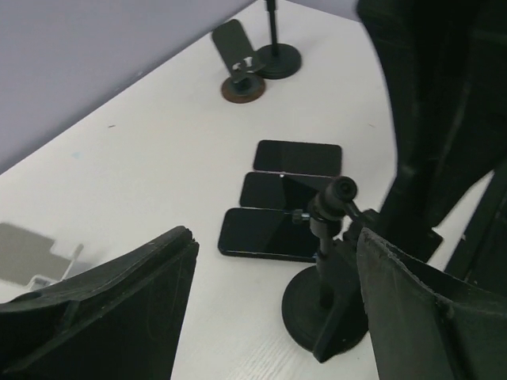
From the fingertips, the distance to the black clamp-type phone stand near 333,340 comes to 9.6 cm.
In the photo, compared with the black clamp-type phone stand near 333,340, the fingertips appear higher.
